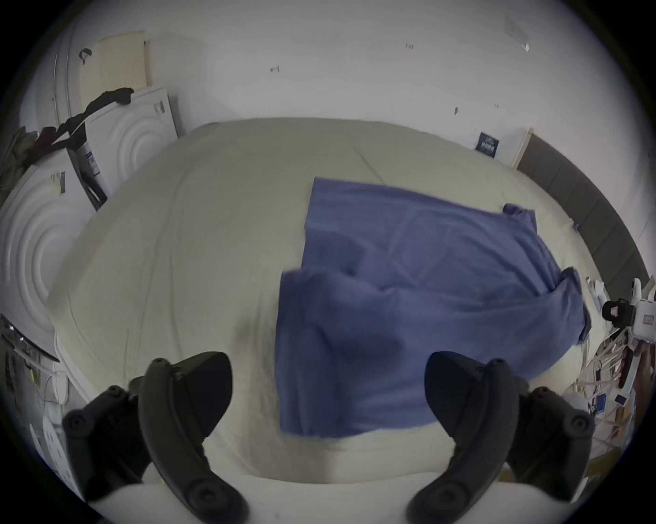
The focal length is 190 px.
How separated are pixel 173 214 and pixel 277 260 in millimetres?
252

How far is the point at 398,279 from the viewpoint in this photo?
0.231m

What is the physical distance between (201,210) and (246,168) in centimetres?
15.9

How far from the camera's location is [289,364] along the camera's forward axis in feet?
0.549

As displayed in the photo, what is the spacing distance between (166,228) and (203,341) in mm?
230

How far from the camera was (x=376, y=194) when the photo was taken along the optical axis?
33.3cm

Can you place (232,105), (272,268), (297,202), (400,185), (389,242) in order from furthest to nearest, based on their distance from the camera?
1. (232,105)
2. (400,185)
3. (297,202)
4. (389,242)
5. (272,268)

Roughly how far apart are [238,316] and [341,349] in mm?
115

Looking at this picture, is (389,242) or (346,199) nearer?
(389,242)

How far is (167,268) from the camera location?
0.219m

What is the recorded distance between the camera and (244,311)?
198 mm

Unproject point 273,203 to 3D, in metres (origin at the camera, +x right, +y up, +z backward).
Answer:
(-0.091, 0.098, -0.305)

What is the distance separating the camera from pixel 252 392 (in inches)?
5.94

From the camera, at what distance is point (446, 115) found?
73.7 centimetres

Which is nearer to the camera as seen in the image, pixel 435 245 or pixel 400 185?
pixel 435 245

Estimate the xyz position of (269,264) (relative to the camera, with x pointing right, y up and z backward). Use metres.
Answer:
(-0.074, -0.002, -0.235)

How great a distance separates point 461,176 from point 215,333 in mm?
701

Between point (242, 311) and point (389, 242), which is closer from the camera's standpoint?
point (242, 311)

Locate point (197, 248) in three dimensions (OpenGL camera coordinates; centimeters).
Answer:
(-19.1, 2.1, -24.3)

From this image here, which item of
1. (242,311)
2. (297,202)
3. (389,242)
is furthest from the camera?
(297,202)

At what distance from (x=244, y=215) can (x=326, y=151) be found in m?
0.302

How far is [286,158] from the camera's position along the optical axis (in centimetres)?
41.8

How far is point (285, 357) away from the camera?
171 millimetres
